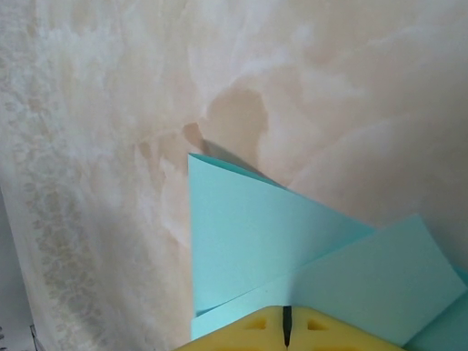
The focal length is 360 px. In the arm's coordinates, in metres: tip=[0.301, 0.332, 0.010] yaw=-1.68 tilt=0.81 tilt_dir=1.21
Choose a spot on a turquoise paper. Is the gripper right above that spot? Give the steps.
Turquoise paper: at (394, 275)
Going straight down, the gripper lands at: (295, 321)
Offset right in the image ~ 0.028 m
Offset up in the image ~ 0.024 m
Image right, in the arm's axes = (cos(yaw), sin(yaw)) = (cos(-1.68), sin(-1.68)) = (-0.109, -0.994)
Image up, in the arm's axes = (-sin(yaw), cos(yaw)) = (0.994, -0.109)
Move = offset right * image right + offset up * image up = 0.028 * (-0.109, -0.994) + 0.024 * (0.994, -0.109) = (0.021, -0.030) m
Target = tip + move = (0.301, 0.332) + (0.021, -0.030) = (0.322, 0.302) m
Length of the move = sqrt(0.021**2 + (-0.030)**2) = 0.037 m
Lined up (within 0.02 m)? 0.037 >= 0.02, so no
